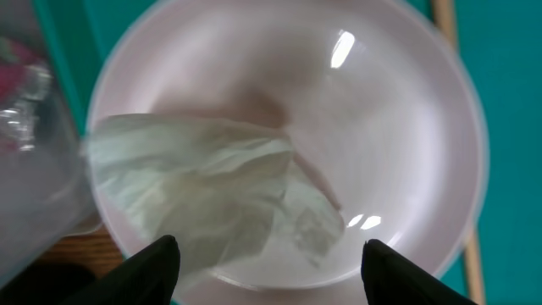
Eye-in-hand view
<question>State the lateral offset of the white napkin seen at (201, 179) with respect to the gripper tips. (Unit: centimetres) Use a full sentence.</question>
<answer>The sideways correction needed to align the end effector with the white napkin seen at (201, 179) is 3.6 cm to the left.</answer>
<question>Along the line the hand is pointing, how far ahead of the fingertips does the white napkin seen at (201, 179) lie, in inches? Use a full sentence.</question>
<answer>The forward distance from the fingertips along the tool axis to the white napkin seen at (201, 179) is 2.1 in.</answer>
